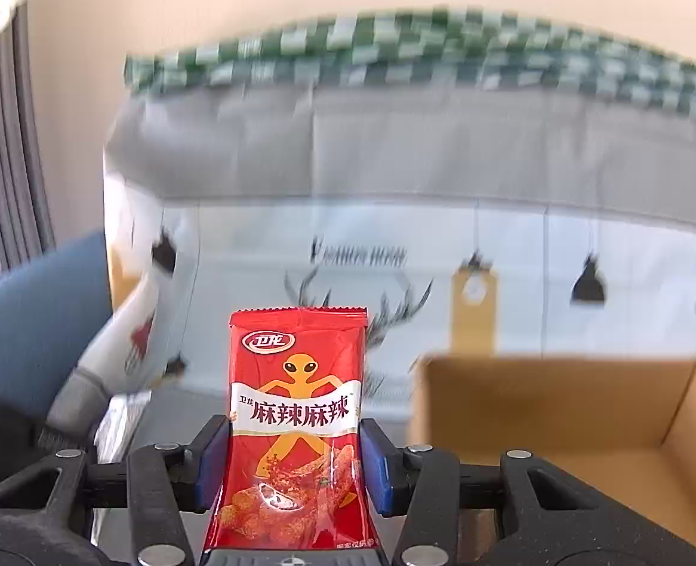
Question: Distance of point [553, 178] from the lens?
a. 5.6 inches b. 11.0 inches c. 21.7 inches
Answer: c. 21.7 inches

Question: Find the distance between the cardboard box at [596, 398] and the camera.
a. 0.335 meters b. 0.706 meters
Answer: a. 0.335 meters

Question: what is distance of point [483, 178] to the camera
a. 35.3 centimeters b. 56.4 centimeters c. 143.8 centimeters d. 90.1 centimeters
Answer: b. 56.4 centimeters

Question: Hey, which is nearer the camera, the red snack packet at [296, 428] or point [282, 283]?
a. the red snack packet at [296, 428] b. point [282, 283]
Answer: a. the red snack packet at [296, 428]

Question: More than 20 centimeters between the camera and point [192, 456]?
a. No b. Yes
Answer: a. No

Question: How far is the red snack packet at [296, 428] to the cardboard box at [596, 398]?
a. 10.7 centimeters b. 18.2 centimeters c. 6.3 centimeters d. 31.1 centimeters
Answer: d. 31.1 centimeters

